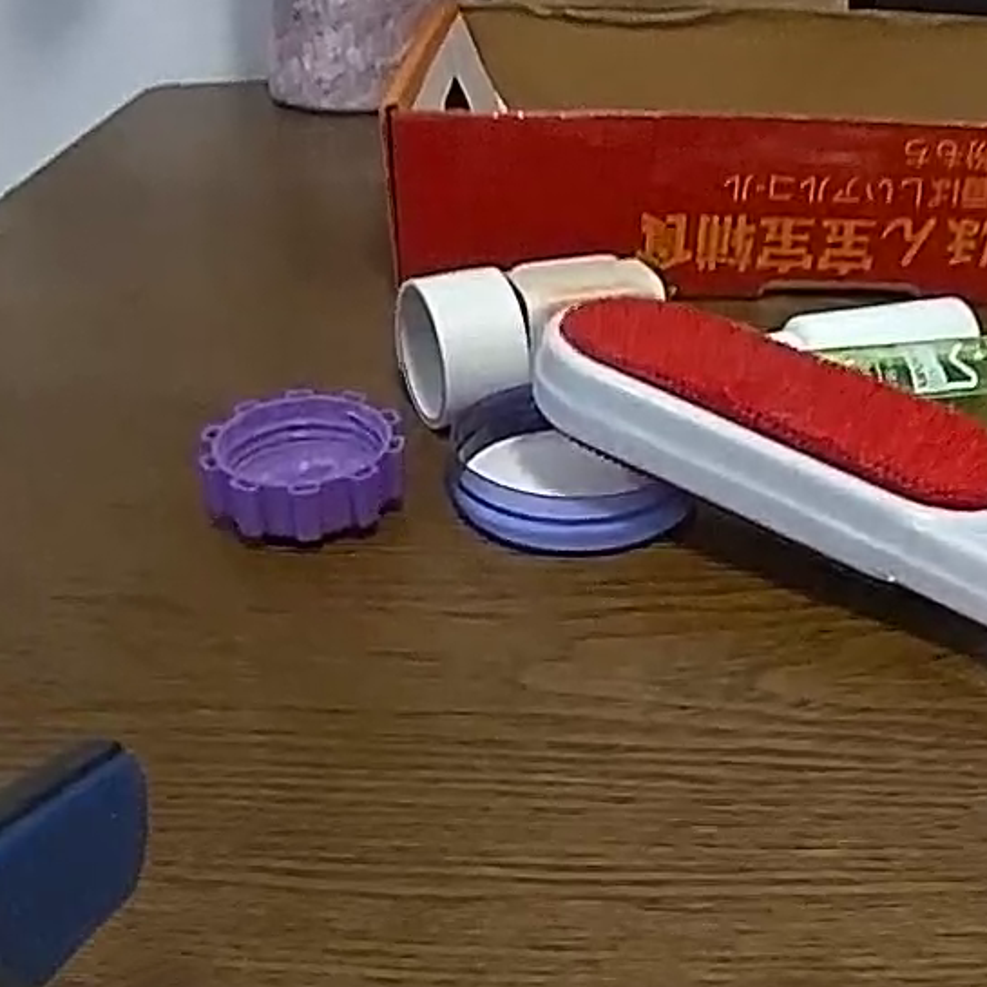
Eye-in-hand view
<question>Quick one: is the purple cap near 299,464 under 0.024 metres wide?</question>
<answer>no</answer>
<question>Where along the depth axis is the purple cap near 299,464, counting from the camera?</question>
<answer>0.348 metres</answer>
